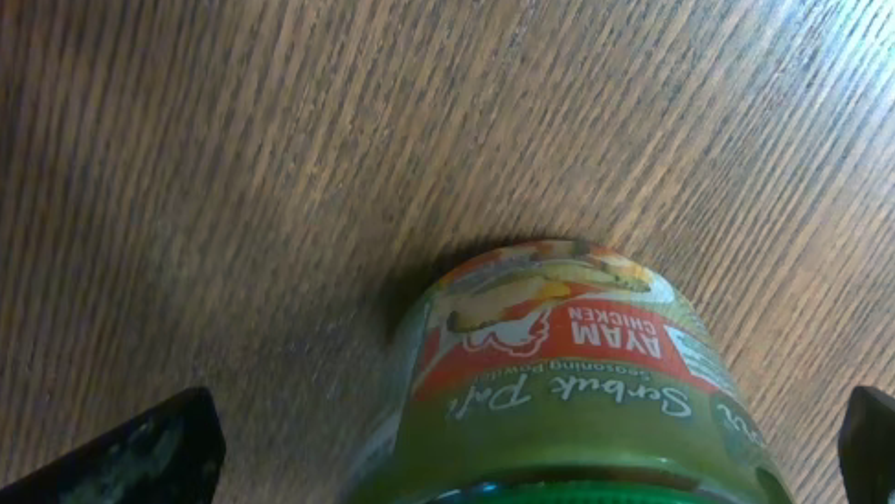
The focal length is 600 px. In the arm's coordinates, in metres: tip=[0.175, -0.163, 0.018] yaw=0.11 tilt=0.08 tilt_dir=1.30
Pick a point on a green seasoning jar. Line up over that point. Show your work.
Green seasoning jar: pixel (565, 425)
Going straight down, the gripper lands at: (532, 318)
Gap right in the image ≈ 0.003 m
Gap up in the image ≈ 0.019 m (as if seen from straight overhead; perspective puts the point's pixel below the landing spot)
Image right, in the arm's axes = (cos(yaw), sin(yaw)) = (cos(0.11), sin(0.11)) = (0.994, 0.110)
Image up, in the arm's axes = (-sin(yaw), cos(yaw)) = (-0.110, 0.994)
Move = gap right · image right + gap up · image up = 0.003 · (0.994, 0.110) + 0.019 · (-0.110, 0.994) = (0.001, 0.019) m
Goal = tip + move = (0.175, -0.163) + (0.001, 0.019) = (0.176, -0.144) m
Distance to move = √(0.001² + 0.019²) = 0.019 m
Already lined up (within 0.02 m)? 0.019 < 0.02, so yes
